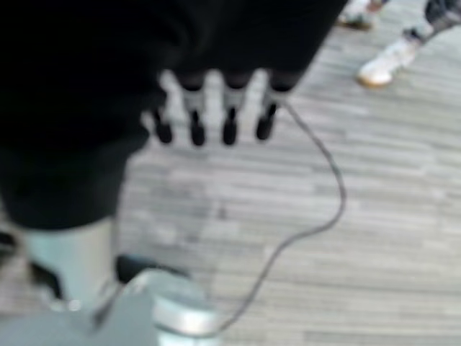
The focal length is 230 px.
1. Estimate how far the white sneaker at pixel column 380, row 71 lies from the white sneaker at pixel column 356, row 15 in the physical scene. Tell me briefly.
Roughly 34.9 centimeters.
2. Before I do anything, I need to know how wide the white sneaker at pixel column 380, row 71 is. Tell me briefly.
Just about 9.6 centimeters.
